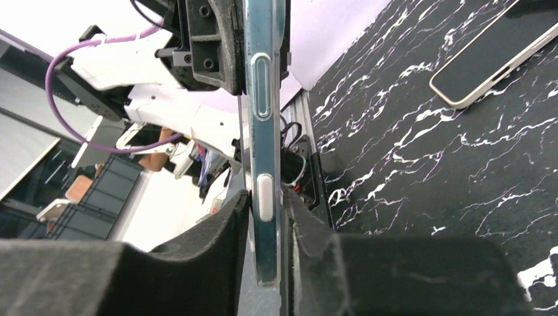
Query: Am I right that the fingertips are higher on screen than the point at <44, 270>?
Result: Yes.
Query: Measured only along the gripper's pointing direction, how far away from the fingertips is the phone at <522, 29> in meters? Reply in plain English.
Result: Along the gripper's pointing direction, the phone at <522, 29> lies ahead of the fingertips by 0.216 meters.
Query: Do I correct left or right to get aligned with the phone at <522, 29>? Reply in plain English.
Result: With respect to the fingers, the phone at <522, 29> is located on the right.
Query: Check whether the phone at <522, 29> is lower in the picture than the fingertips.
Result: No.
